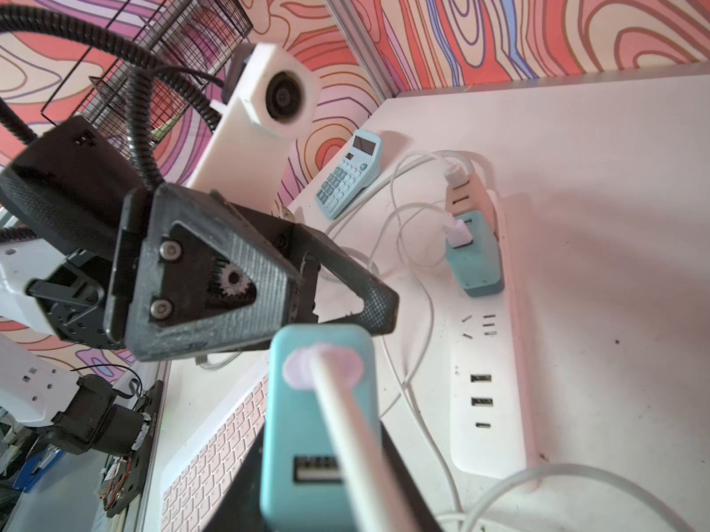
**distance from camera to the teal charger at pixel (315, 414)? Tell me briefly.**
Approximately 7.0cm.

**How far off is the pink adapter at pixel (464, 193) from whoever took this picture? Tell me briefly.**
24.4cm, roughly.

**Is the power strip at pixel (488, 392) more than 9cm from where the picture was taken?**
yes

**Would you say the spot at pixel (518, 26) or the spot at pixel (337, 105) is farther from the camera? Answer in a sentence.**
It's the spot at pixel (337, 105).

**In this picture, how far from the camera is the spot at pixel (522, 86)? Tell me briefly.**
Looks like 42.9cm.

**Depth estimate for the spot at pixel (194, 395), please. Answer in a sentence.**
It's roughly 45.8cm from the lens.

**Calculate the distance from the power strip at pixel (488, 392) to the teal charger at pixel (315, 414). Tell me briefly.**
~18.3cm

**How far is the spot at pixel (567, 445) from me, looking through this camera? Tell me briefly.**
Somewhere near 18.3cm.

